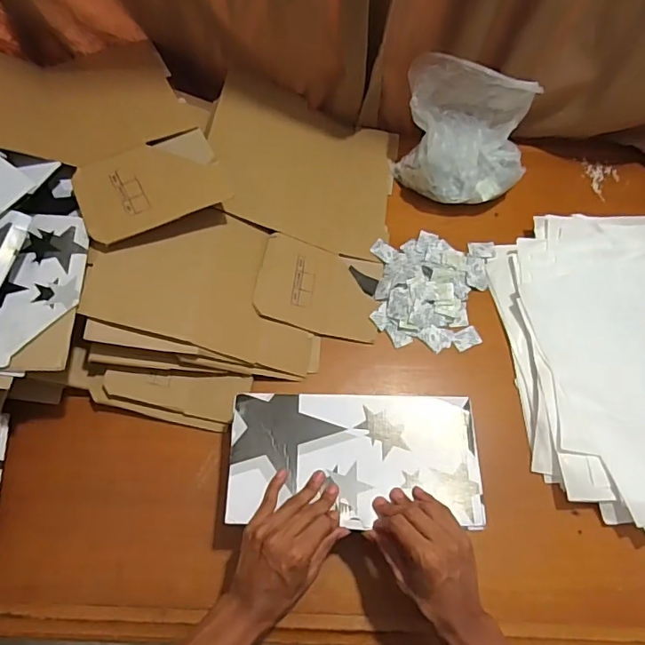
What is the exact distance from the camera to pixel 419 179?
80.5cm

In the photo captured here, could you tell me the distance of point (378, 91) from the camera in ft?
2.641

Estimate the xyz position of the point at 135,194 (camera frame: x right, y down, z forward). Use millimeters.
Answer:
(-249, -171, 664)

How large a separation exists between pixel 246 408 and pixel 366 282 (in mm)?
287

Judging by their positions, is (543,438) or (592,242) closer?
(543,438)

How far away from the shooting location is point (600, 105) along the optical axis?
31.11 inches

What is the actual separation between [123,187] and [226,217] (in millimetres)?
139

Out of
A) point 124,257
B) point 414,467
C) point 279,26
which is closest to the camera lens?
point 414,467

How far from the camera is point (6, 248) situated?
1.871 feet

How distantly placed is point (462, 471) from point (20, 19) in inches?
38.04

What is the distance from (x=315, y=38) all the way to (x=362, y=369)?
479 millimetres

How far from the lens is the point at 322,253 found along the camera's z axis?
76.7 cm

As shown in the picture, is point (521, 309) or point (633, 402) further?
point (521, 309)

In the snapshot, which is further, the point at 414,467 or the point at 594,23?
the point at 594,23

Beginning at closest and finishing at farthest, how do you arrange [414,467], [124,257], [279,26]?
[414,467] → [124,257] → [279,26]

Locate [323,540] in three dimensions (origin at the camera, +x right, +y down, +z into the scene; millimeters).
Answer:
(1, 227, 519)

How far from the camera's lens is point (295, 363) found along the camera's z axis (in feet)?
2.327

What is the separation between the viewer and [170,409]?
673mm

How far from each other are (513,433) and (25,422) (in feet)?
2.190

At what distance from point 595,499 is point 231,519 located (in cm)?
45.3

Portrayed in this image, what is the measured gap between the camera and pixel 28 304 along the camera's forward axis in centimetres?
58.9

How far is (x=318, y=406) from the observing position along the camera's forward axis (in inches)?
23.41

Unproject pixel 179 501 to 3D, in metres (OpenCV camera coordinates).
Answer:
(-0.188, 0.235, 0.653)
